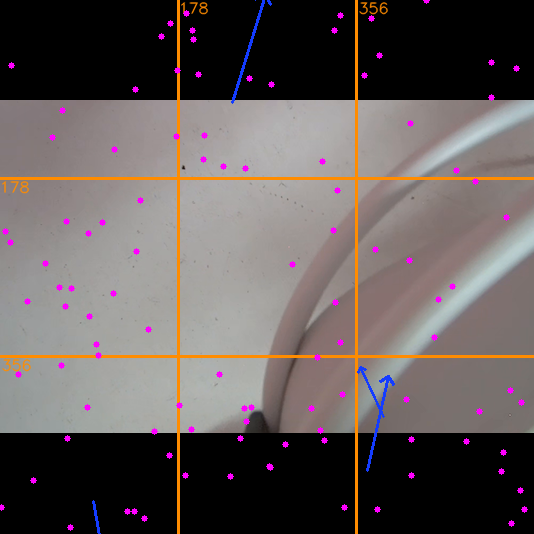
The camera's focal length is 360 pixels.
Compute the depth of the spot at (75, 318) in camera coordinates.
about 9.5 in
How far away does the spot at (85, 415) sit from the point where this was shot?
about 9.8 in
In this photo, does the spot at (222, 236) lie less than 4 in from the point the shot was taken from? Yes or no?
no
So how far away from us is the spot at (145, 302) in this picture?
about 9.3 in
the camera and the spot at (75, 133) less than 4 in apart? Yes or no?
no
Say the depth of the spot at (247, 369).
about 9.5 in
